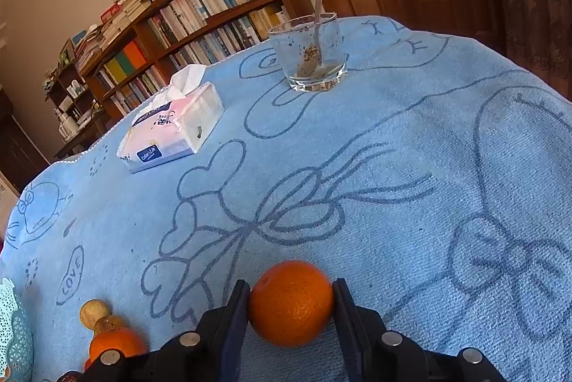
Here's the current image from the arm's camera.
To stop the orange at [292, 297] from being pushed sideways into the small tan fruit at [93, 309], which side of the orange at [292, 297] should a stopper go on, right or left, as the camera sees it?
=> left
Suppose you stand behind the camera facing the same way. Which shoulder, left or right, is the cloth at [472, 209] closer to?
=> right
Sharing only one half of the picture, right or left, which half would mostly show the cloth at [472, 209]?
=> right
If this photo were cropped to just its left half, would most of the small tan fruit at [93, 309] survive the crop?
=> yes
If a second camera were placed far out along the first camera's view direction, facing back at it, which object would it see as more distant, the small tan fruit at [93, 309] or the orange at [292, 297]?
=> the orange
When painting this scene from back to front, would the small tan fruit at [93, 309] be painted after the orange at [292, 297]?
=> no
